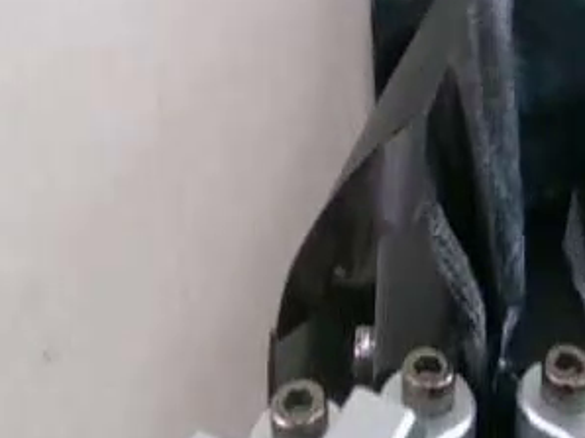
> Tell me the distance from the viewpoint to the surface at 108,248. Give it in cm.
Looks like 30.0 cm.
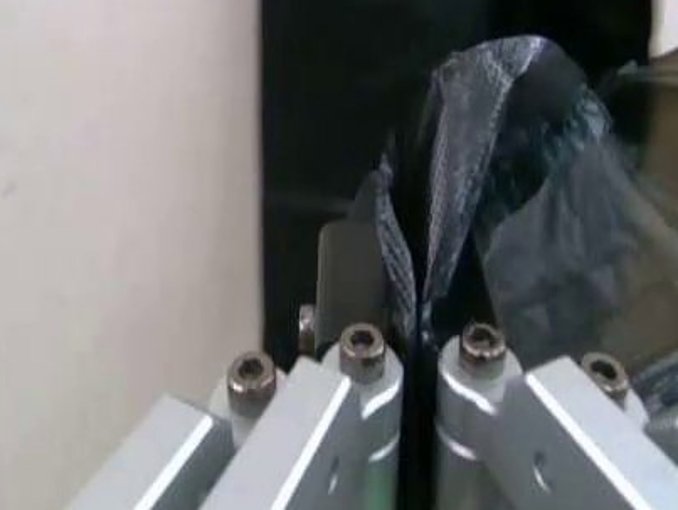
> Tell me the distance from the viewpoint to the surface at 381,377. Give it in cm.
Looks like 9.5 cm.
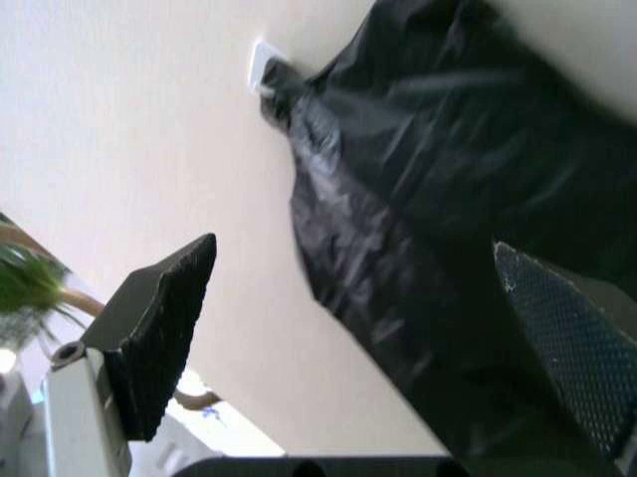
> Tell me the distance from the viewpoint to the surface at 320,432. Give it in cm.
Looks like 64.6 cm.
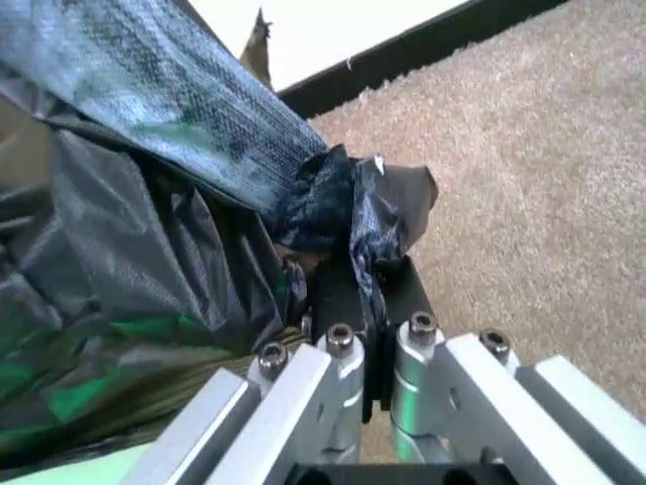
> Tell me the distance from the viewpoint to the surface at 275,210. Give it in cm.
Looks like 11.9 cm.
